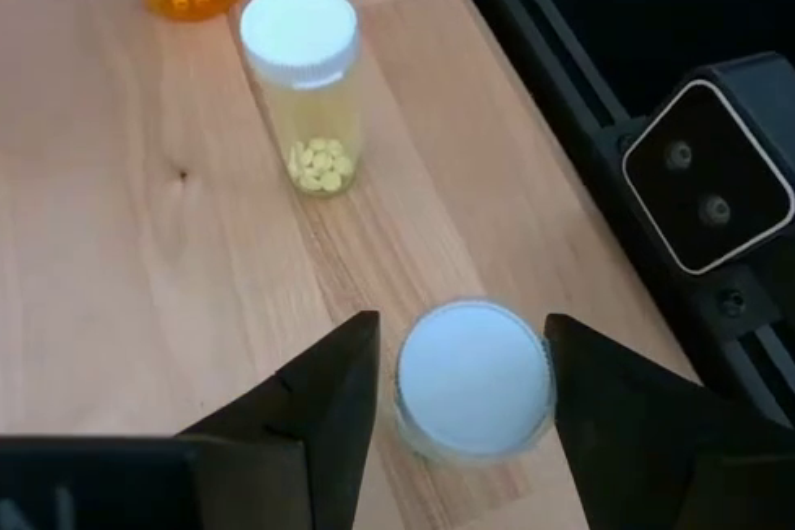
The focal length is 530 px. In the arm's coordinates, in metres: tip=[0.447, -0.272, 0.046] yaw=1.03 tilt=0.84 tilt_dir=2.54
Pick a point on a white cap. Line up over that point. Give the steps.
White cap: at (298, 26)
Where the gripper would land: (464, 342)
Offset right in the picture: about -0.038 m
Offset up in the picture: about 0.068 m
Picture right, in the arm's axes = (cos(yaw), sin(yaw)) = (cos(1.03), sin(1.03)) = (0.515, 0.857)
Picture up, in the arm's axes = (-sin(yaw), cos(yaw)) = (-0.857, 0.515)
Move = offset right * picture right + offset up * picture up = -0.038 * (0.515, 0.857) + 0.068 * (-0.857, 0.515) = (-0.078, 0.002) m
Target = tip + move = (0.447, -0.272) + (-0.078, 0.002) = (0.369, -0.270) m
Distance to move = sqrt((-0.078)^2 + 0.002^2) = 0.078 m
Lined up already (within 0.02 m)? 0.078 >= 0.02, so no
